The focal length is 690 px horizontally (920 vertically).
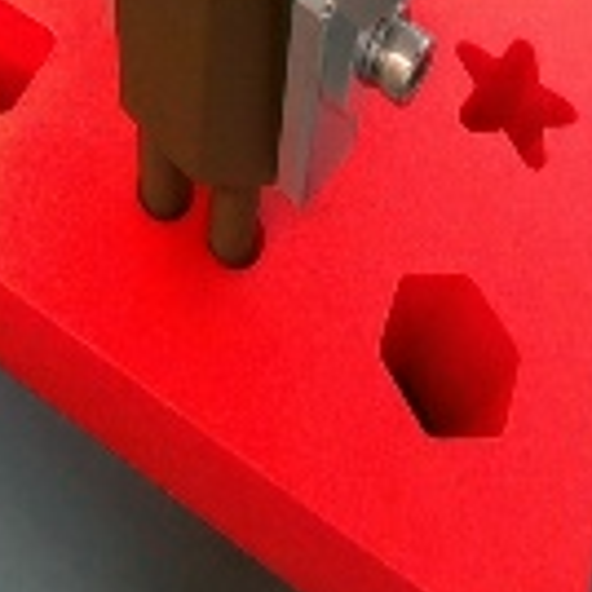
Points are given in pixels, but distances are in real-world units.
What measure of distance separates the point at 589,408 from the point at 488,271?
1.34 inches

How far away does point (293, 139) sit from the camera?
0.128 metres

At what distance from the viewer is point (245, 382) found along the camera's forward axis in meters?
0.162

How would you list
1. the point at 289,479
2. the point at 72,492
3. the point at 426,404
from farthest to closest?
the point at 426,404 > the point at 72,492 > the point at 289,479

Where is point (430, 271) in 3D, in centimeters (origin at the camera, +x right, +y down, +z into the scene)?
(3.4, -0.5, 18.6)

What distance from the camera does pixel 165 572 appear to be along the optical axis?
0.192 metres

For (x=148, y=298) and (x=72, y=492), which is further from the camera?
(x=72, y=492)

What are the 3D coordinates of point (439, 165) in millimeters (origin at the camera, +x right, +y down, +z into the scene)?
(39, -28, 199)

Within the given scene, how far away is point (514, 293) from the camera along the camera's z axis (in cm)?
19.0

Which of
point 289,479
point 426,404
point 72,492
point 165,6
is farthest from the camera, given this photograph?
point 426,404

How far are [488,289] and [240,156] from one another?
8.1 centimetres

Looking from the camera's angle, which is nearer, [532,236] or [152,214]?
[152,214]

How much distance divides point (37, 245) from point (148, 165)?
3.1 cm

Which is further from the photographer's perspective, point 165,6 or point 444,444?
point 444,444

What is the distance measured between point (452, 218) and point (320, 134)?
0.077 meters

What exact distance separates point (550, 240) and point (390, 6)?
0.112m

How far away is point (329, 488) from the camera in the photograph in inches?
6.25

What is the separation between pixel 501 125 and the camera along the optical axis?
245 mm

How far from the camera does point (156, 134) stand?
5.63 inches

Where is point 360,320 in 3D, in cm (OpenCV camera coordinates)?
(1.5, 0.4, 17.6)

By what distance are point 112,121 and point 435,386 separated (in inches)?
4.42

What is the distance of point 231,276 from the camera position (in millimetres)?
170

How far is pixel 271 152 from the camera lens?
0.138 metres
